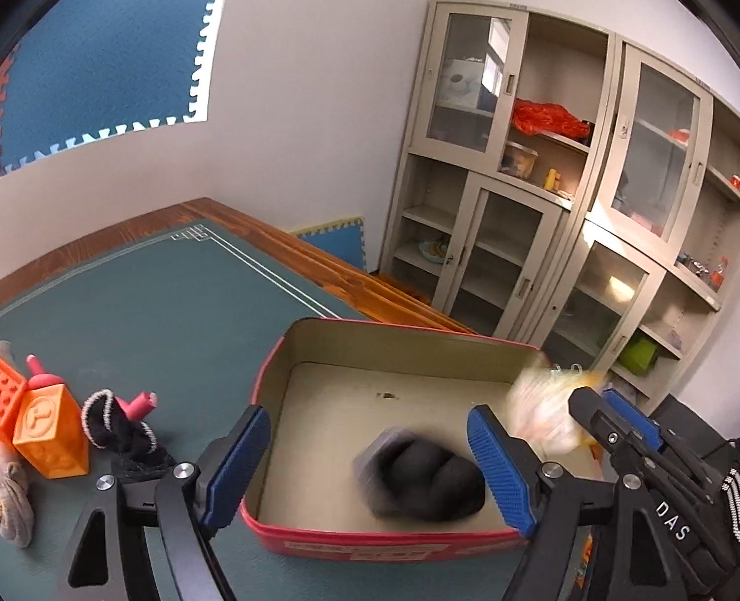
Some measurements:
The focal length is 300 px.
the spot at <221, 363> range from camera (mm): 263
red tin (x, y): <412, 330>
range to the spot at <317, 309> (mm): 362
